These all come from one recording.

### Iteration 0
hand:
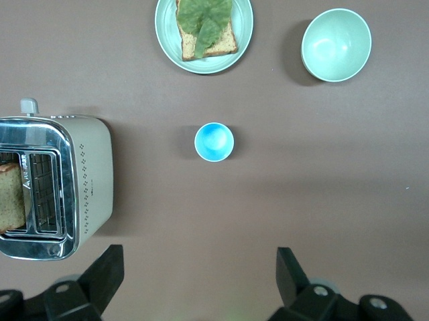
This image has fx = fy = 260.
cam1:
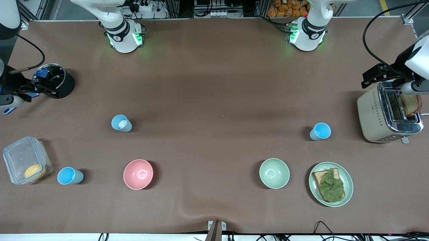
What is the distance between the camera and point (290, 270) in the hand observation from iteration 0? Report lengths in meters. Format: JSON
{"value_m": 0.123}

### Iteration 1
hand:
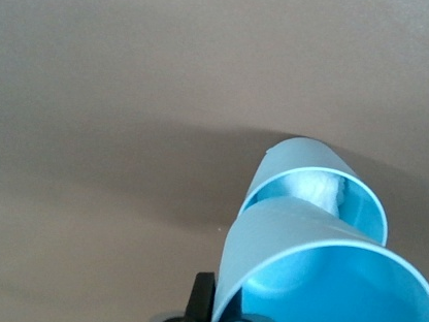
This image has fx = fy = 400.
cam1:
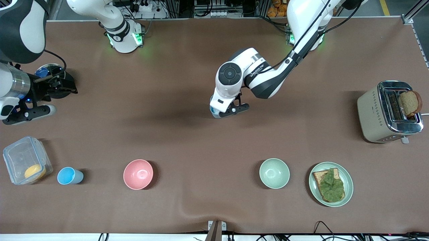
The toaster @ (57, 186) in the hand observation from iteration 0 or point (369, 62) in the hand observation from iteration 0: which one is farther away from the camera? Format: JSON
{"value": "point (369, 62) in the hand observation from iteration 0"}
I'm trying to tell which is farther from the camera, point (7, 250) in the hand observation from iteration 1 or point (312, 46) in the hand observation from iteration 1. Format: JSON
{"value": "point (7, 250) in the hand observation from iteration 1"}
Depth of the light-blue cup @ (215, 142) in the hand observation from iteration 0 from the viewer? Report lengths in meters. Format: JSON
{"value_m": 0.578}
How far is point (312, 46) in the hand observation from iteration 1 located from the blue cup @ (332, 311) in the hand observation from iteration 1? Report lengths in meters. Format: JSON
{"value_m": 0.154}
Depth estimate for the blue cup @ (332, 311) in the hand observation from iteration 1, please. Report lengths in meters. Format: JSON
{"value_m": 0.183}
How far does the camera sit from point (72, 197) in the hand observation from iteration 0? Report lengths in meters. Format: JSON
{"value_m": 0.429}
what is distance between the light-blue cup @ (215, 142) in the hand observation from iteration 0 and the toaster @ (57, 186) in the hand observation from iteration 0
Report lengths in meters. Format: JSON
{"value_m": 0.313}
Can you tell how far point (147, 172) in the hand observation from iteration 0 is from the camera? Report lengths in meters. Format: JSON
{"value_m": 0.603}
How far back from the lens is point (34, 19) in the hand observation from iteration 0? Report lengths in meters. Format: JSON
{"value_m": 0.540}
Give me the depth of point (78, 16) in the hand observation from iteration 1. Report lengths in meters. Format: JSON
{"value_m": 0.257}
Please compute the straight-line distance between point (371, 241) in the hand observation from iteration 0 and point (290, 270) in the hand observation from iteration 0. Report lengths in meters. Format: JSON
{"value_m": 0.637}
